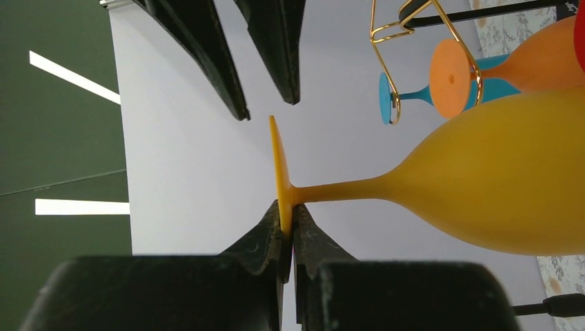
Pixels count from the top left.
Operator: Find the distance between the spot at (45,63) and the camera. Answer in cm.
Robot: 135.4 centimeters
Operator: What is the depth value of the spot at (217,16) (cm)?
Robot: 12.3 centimeters
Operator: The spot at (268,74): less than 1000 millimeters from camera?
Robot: yes
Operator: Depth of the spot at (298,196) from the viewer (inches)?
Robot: 5.2 inches
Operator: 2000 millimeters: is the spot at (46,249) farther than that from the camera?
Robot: no
